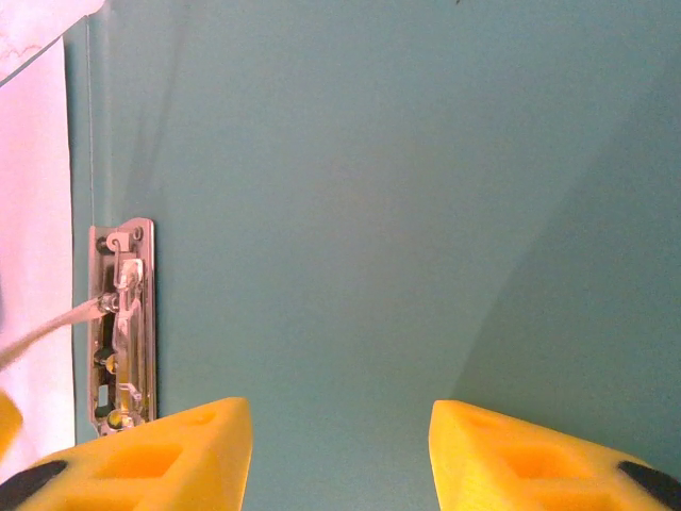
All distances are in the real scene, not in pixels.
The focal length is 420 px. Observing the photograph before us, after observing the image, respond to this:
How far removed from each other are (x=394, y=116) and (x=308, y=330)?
0.060 meters

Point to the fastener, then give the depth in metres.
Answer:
(122, 324), 0.160 metres

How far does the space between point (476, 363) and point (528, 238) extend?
28 millimetres

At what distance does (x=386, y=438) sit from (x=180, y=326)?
87mm

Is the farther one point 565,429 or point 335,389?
point 335,389

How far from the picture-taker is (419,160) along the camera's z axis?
0.096 m

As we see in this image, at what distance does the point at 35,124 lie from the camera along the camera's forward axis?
23.2cm

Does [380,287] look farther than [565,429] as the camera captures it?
Yes

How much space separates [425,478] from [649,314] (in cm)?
5.7

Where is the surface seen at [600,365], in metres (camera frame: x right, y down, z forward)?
(0.046, 0.019, 0.074)

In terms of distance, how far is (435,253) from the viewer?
93 millimetres

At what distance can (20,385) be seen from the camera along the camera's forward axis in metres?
0.241

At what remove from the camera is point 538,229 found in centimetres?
8.1

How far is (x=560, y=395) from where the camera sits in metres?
0.078

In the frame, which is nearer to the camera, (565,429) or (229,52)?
(565,429)

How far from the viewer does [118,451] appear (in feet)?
0.223

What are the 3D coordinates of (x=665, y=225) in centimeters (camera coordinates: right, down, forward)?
(5.4, -0.6, 6.9)

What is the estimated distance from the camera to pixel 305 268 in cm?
11.5
